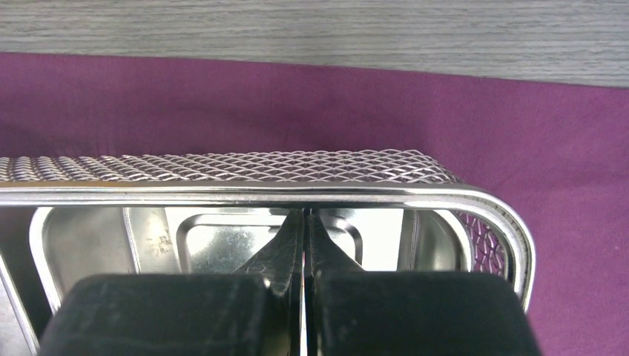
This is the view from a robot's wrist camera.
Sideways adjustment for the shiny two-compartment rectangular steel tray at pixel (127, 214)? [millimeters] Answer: left: 88 mm
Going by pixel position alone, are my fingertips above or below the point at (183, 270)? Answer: above
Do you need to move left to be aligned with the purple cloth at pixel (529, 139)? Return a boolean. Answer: false
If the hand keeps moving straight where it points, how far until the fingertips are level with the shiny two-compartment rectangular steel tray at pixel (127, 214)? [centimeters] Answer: 0.8 cm
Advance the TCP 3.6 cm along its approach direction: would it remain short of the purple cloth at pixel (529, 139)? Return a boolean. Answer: false
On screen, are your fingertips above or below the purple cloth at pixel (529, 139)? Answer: below
